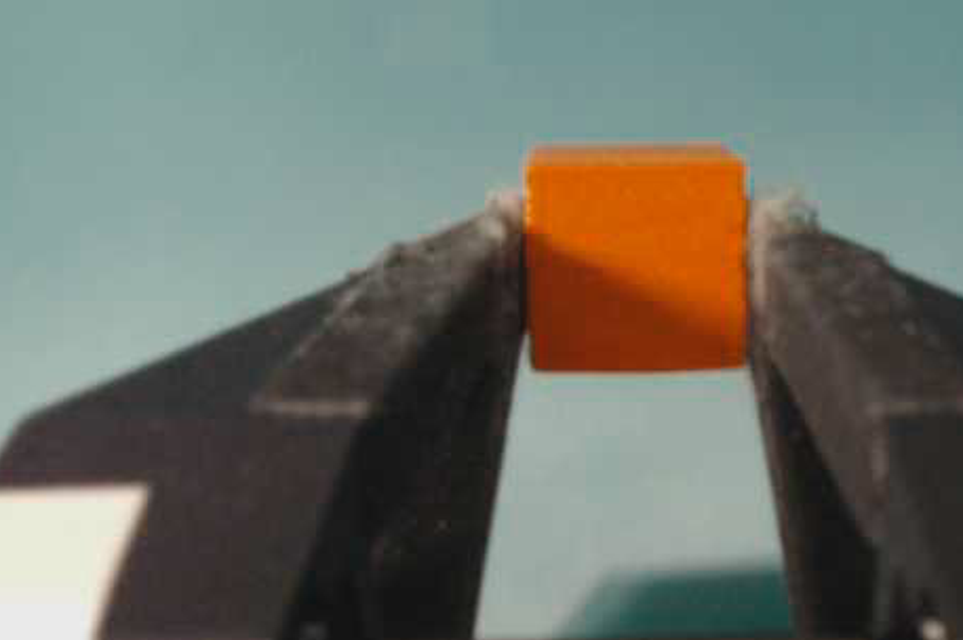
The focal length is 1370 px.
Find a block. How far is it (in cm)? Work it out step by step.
Location: (637, 228)
Edges: (636, 146), (636, 369)
Apparent size = 369 - 146 = 223 px
True size ≈ 2.3 cm
Distance = focal length × true size / apparent size = 1370 × 2.3 / 223 = 14.1 cm
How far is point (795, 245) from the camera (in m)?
0.14
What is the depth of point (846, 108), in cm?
34.4
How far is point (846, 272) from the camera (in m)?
0.12
